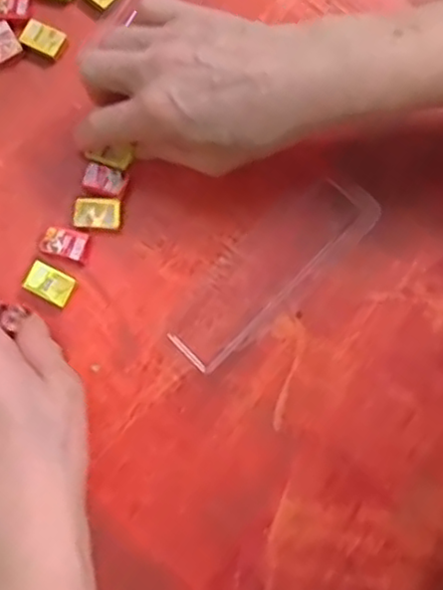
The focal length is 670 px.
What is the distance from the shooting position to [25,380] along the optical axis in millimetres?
303

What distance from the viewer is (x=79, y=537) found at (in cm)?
29.0

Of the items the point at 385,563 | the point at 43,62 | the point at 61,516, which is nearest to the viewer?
the point at 61,516

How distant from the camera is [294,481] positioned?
14.06 inches

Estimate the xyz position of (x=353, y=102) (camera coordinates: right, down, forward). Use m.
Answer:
(0.061, -0.089, 0.305)

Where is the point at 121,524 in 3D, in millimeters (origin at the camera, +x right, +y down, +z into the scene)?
(-50, 113, 350)

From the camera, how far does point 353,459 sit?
35.9cm

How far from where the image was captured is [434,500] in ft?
1.167

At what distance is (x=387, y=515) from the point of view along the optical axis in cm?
35.5

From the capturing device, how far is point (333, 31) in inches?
12.24

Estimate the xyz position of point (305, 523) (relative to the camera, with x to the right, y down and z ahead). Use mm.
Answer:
(41, 112, 353)

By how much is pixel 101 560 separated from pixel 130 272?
144 mm

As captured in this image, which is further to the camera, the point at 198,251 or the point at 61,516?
the point at 198,251

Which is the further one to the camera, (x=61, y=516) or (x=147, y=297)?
(x=147, y=297)

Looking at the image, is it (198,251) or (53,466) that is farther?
(198,251)

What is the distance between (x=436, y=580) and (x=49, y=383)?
213mm

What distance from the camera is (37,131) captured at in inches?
15.16

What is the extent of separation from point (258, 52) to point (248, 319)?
0.141 meters

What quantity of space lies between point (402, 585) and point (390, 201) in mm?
194

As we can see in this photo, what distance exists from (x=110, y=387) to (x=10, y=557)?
104 millimetres

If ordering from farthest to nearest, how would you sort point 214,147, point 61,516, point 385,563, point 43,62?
point 43,62 → point 385,563 → point 214,147 → point 61,516

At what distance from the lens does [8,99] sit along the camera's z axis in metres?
0.387

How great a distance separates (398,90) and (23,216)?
0.213 metres
